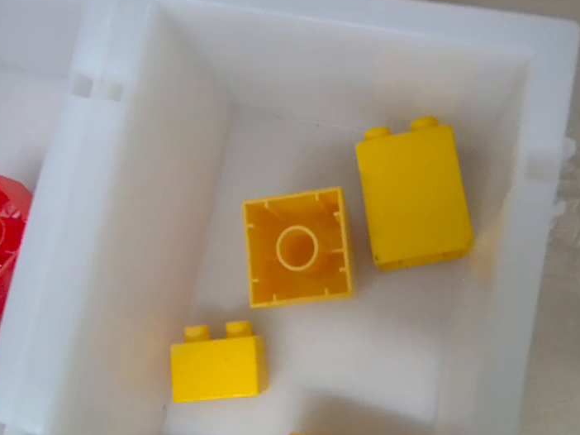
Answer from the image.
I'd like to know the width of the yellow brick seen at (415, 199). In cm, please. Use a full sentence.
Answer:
The width across the yellow brick seen at (415, 199) works out to 3 centimetres.
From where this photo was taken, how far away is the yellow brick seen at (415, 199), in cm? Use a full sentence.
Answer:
The yellow brick seen at (415, 199) is at a depth of 18 centimetres.
